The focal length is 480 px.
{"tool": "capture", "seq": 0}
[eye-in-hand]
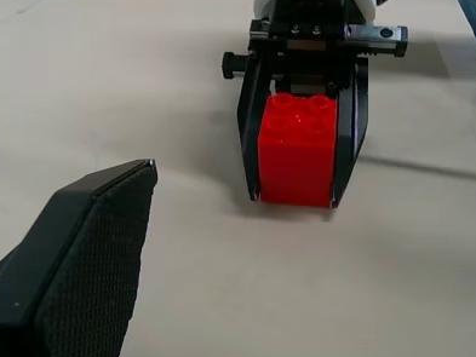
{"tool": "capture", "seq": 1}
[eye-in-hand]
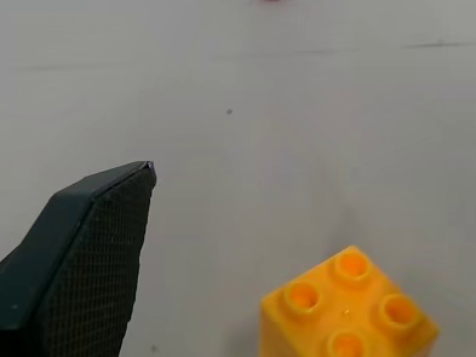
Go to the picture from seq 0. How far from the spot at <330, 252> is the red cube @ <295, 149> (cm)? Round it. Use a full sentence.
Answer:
The Euclidean distance from the red cube @ <295, 149> to the spot at <330, 252> measures 5 centimeters.
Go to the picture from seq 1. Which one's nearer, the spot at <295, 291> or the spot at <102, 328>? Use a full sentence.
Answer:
Comparing how far the spot at <295, 291> and the spot at <102, 328> are from the camera, the nearer is the spot at <102, 328>.
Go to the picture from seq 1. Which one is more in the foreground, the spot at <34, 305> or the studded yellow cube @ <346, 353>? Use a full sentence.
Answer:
From the camera's viewpoint, the closer of the spot at <34, 305> and the studded yellow cube @ <346, 353> is the spot at <34, 305>.
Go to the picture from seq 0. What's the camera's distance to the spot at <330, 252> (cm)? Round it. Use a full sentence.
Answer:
The distance from the camera to the spot at <330, 252> is 20 centimeters.
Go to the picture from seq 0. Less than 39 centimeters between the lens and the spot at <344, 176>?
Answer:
yes
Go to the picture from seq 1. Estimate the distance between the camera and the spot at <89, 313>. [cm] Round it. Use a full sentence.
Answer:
The distance between the lens and the spot at <89, 313> is 7 centimeters.
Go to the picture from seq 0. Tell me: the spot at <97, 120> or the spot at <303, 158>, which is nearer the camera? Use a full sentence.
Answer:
Between the spot at <97, 120> and the spot at <303, 158>, the one that comes first in depth is the spot at <303, 158>.
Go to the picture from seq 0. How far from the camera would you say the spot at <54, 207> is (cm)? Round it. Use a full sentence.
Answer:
Measured from the camera, the spot at <54, 207> is 8 centimeters away.
